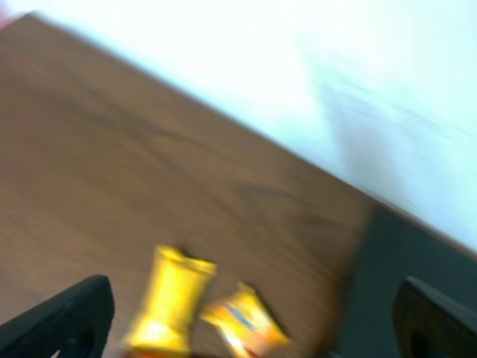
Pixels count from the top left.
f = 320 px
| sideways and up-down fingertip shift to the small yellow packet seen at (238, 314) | 1.4 centimetres left and 23.2 centimetres down |
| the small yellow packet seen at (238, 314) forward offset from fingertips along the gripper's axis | 19.4 centimetres |
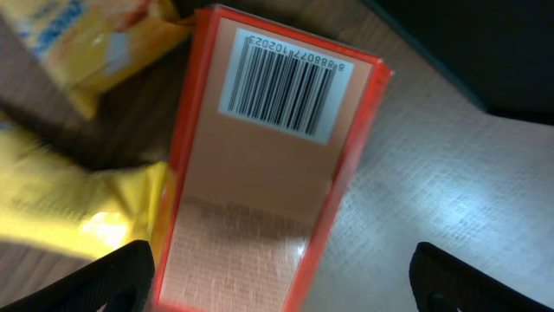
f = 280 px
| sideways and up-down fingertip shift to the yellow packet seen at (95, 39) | 7.3 centimetres left and 6.5 centimetres up |
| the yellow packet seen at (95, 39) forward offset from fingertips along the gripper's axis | 5.1 centimetres |
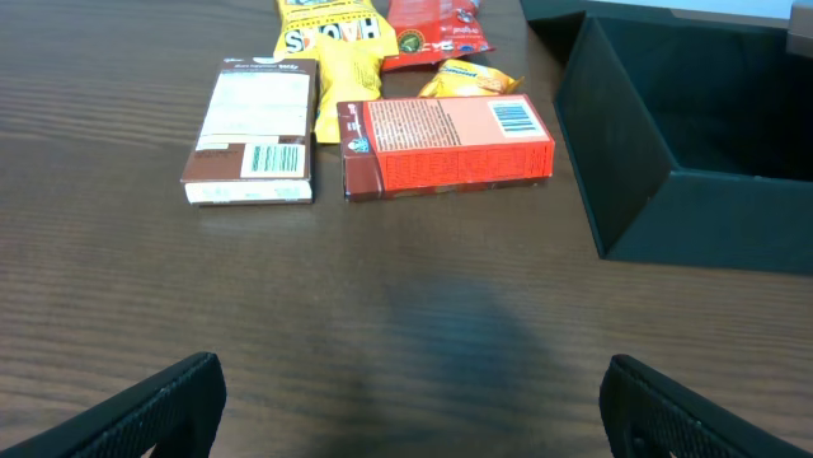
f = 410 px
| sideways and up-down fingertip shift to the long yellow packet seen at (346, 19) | 5.9 centimetres left and 7.9 centimetres up |
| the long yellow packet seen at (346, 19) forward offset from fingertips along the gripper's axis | 35.7 centimetres |
